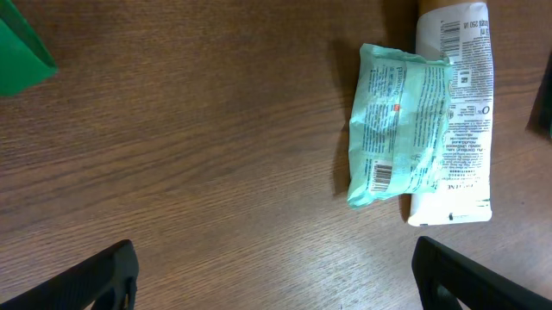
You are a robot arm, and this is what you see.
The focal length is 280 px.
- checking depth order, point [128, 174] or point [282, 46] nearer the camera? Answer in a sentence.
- Point [128, 174] is closer.
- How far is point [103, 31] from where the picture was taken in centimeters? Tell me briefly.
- Around 15.9 centimeters.
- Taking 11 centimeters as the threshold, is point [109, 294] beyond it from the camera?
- no
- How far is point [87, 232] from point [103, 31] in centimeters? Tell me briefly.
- Looks like 11.7 centimeters.
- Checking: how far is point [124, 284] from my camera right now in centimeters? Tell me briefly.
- Maybe 8.8 centimeters.
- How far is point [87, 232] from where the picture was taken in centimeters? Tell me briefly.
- 16.3 centimeters, roughly.
